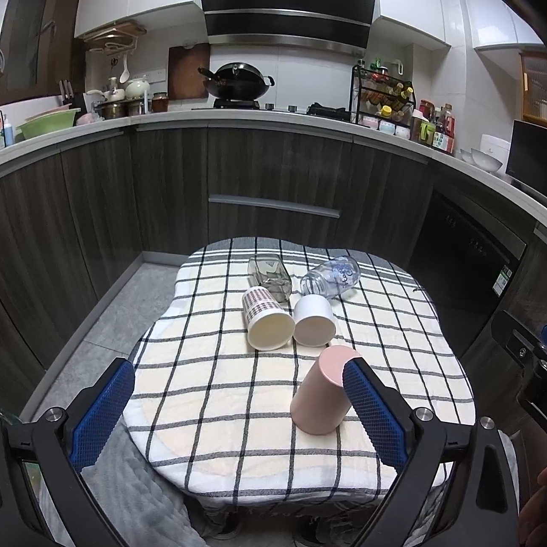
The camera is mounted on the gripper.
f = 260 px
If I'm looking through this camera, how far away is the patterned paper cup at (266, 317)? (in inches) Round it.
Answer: 14
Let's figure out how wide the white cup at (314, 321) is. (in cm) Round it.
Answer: 6
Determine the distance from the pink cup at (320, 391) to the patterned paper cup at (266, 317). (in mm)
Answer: 142
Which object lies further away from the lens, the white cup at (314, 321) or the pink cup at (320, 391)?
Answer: white cup
